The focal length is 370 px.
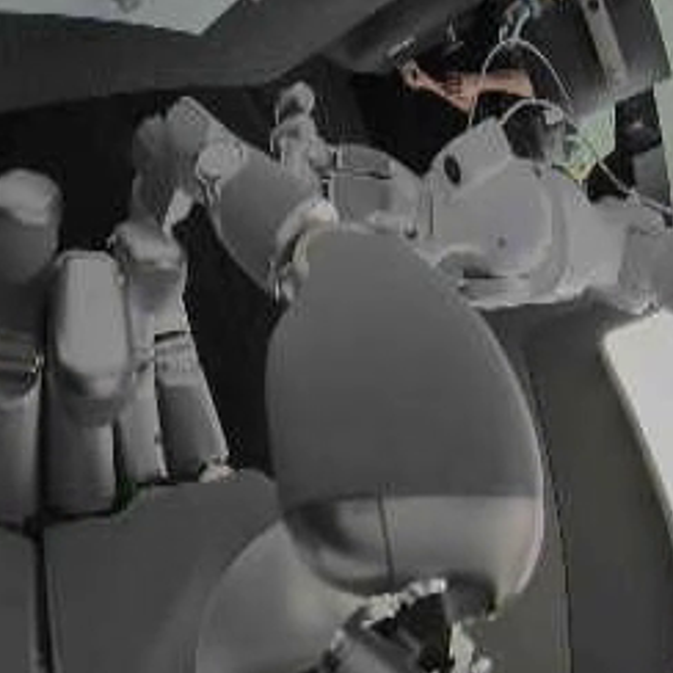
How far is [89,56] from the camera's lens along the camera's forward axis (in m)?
0.23

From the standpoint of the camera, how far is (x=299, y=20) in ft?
1.50

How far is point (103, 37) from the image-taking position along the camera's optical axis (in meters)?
0.22

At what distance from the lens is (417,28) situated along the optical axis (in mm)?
1240

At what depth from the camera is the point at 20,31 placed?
142mm

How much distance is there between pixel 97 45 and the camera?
0.726 feet

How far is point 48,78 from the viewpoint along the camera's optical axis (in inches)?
8.33

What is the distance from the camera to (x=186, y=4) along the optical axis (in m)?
0.25

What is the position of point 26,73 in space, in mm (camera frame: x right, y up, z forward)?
(-229, 158, 183)

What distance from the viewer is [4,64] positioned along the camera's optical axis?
0.16m
